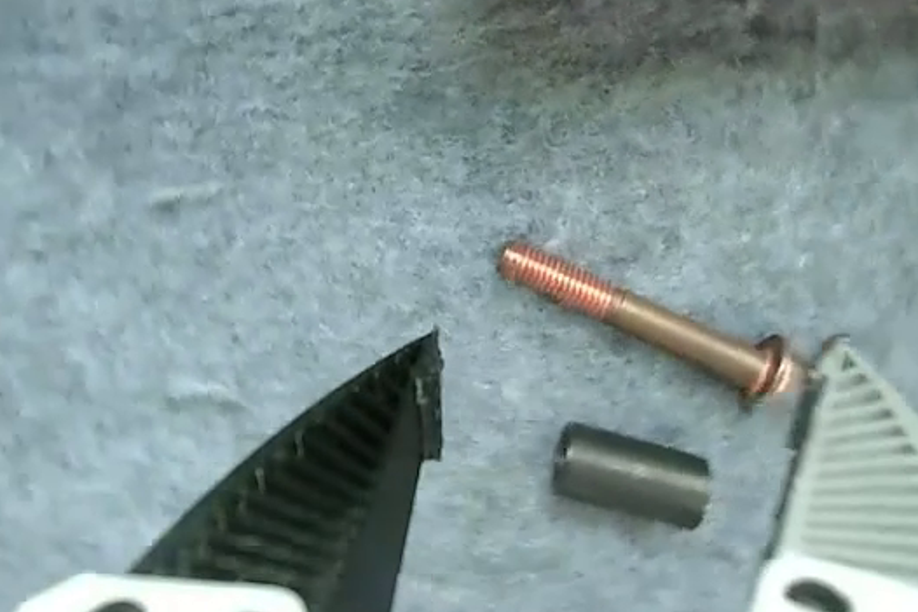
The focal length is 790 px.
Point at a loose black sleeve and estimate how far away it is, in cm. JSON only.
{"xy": [630, 475], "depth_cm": 17.8}
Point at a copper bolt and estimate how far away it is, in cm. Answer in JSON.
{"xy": [644, 319], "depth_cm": 18.1}
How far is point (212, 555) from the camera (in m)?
0.08
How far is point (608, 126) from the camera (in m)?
0.18
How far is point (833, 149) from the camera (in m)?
0.18
